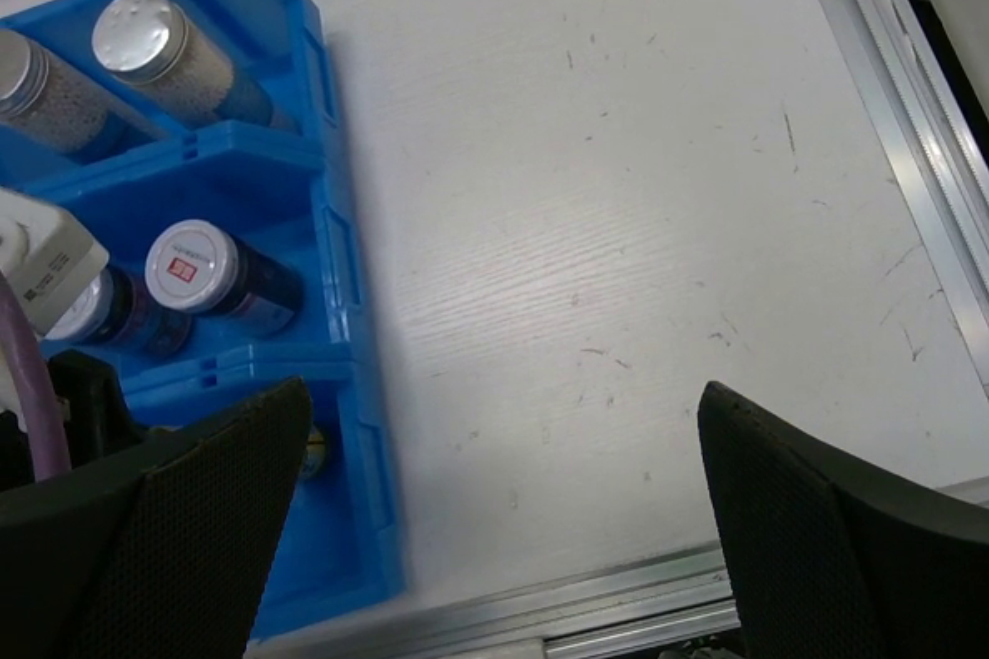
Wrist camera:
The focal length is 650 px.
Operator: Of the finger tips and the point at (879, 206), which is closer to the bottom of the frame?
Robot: the finger tips
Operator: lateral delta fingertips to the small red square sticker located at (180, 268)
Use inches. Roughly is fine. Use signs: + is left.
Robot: 9
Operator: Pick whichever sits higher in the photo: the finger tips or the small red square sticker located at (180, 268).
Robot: the small red square sticker located at (180, 268)
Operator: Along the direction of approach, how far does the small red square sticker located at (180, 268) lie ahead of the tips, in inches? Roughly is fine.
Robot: 8
